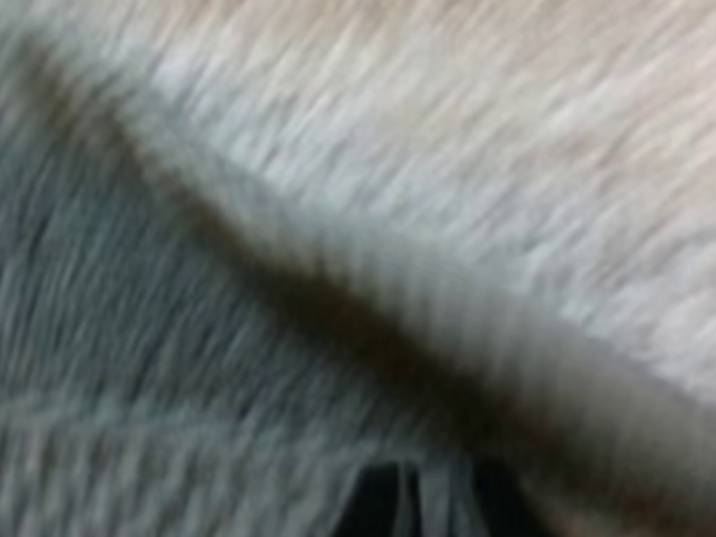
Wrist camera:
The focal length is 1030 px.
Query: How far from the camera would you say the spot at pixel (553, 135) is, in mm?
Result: The distance from the camera to the spot at pixel (553, 135) is 134 mm.
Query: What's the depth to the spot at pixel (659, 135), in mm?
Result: By my estimate, the spot at pixel (659, 135) is 133 mm from the camera.
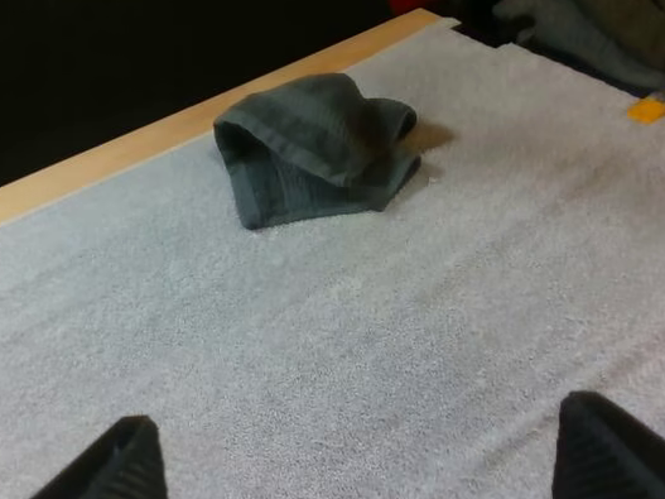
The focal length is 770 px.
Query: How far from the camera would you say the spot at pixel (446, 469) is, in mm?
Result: The distance from the camera to the spot at pixel (446, 469) is 433 mm.
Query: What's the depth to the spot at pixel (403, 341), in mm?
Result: By my estimate, the spot at pixel (403, 341) is 508 mm from the camera.
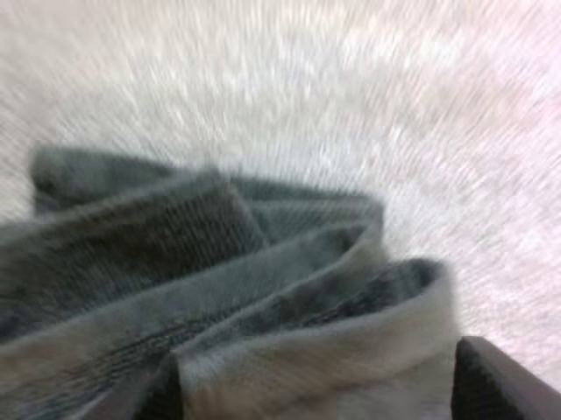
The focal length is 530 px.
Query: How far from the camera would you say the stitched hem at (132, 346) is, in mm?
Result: The distance from the camera to the stitched hem at (132, 346) is 119 mm.
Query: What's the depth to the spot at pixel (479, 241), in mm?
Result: By my estimate, the spot at pixel (479, 241) is 214 mm from the camera.
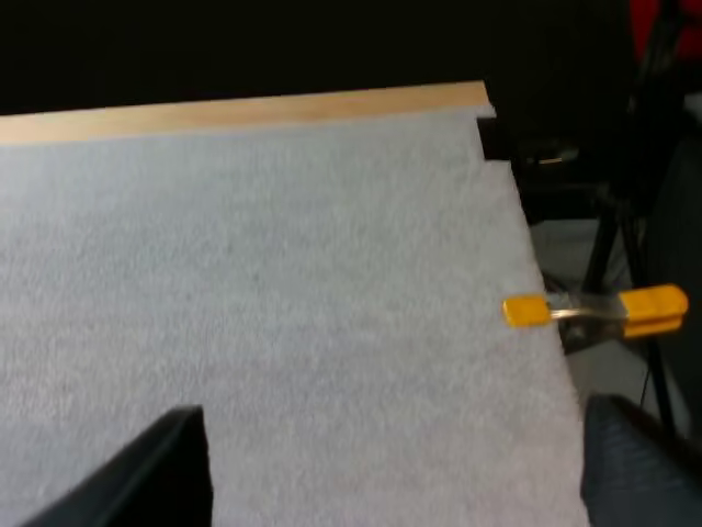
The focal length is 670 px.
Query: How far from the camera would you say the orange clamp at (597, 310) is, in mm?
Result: The distance from the camera to the orange clamp at (597, 310) is 518 mm.
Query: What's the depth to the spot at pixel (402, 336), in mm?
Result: By my estimate, the spot at pixel (402, 336) is 497 mm from the camera.
